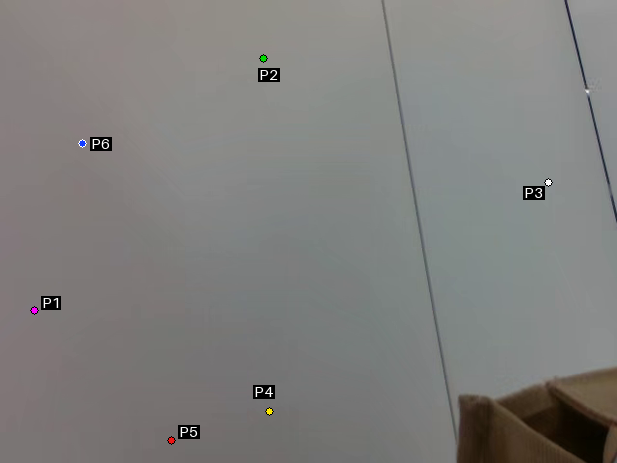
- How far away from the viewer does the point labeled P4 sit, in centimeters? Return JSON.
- {"value_cm": 46.3}
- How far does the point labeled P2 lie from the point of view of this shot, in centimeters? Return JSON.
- {"value_cm": 51.1}
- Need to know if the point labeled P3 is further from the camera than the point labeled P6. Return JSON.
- {"value": true}
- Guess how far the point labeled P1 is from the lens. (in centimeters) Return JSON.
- {"value_cm": 38.6}
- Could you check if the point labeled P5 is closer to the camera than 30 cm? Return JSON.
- {"value": false}
